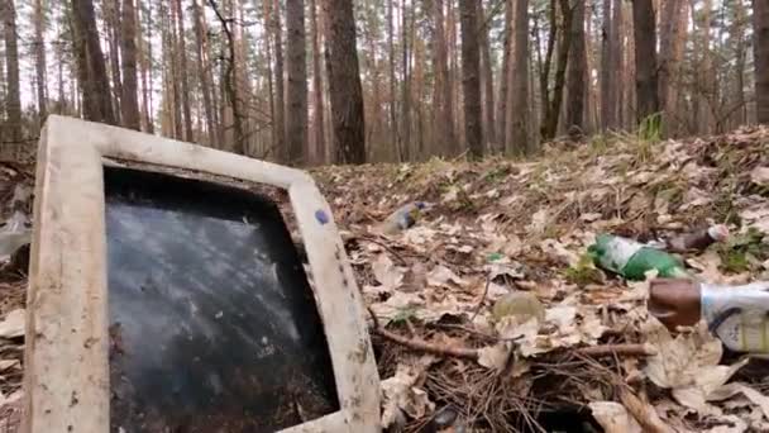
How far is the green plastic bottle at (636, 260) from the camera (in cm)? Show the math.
Edges: (589, 246), (684, 276)
Real span ≈ 32.6 cm
Apparent span = √((684 - 589)² + (276 - 246)²) = 100 px
Focal length ≈ 560 px
Depth = focal length × real span / apparent span = 560 × 32.6 / 100 = 182.6 cm
